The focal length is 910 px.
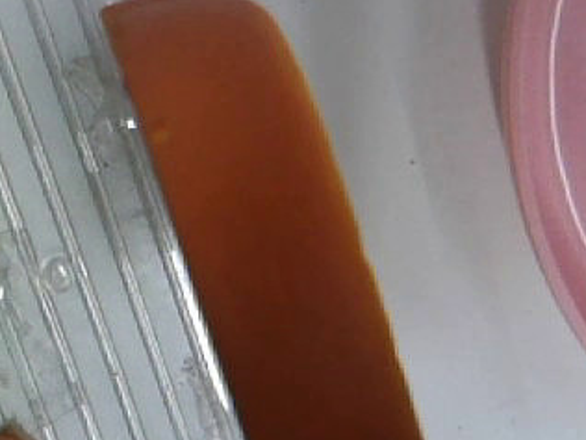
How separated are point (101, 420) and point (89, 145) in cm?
7.3

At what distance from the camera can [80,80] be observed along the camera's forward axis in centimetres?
22.6

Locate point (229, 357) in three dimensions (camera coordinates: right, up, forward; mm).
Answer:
(-6, -14, 93)

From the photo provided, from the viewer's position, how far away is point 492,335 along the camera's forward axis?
237 millimetres

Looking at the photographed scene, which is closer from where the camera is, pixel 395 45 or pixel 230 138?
pixel 230 138

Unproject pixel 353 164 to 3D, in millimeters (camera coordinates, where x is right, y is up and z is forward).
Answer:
(15, 14, 229)

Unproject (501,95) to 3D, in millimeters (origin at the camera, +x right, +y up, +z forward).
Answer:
(50, 30, 220)

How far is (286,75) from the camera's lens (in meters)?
0.101

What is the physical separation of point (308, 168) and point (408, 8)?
0.445 feet

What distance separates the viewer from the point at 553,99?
210mm

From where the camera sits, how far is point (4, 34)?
22.4 cm

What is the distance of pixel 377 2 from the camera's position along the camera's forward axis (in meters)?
0.222

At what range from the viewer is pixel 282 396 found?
0.094 m

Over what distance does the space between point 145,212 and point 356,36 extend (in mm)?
68

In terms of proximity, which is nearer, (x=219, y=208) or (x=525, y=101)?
(x=219, y=208)

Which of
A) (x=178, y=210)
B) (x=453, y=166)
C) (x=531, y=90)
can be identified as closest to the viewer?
(x=178, y=210)

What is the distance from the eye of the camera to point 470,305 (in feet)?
0.774

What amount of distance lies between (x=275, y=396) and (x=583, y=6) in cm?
15.3

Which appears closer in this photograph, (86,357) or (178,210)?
(178,210)

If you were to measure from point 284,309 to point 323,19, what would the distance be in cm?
14.1

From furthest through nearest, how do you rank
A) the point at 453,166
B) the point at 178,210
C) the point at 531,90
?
the point at 453,166 > the point at 531,90 > the point at 178,210

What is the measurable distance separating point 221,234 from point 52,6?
0.485 feet

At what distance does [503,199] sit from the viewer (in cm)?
23.1
